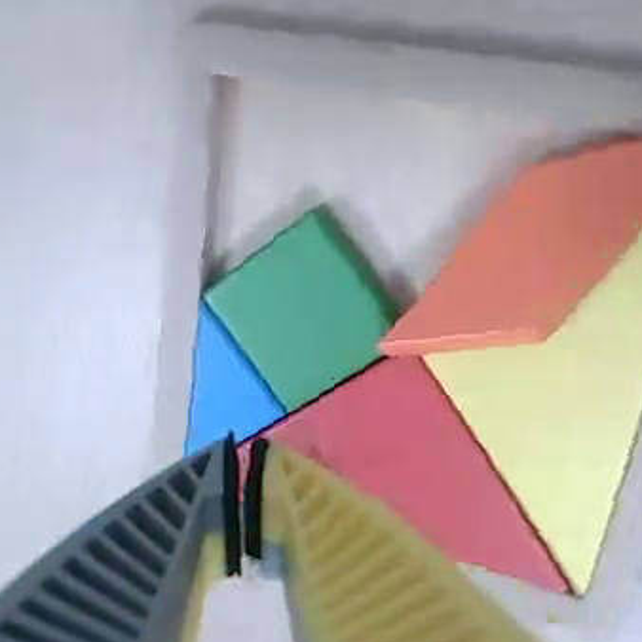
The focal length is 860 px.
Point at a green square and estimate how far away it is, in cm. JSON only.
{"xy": [301, 301], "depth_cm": 19.8}
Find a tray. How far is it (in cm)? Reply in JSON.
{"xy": [456, 54], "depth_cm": 17.7}
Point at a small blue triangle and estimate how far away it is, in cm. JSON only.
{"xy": [225, 392], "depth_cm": 21.2}
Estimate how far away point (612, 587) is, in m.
0.201
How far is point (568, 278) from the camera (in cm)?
16.9
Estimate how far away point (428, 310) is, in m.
0.179
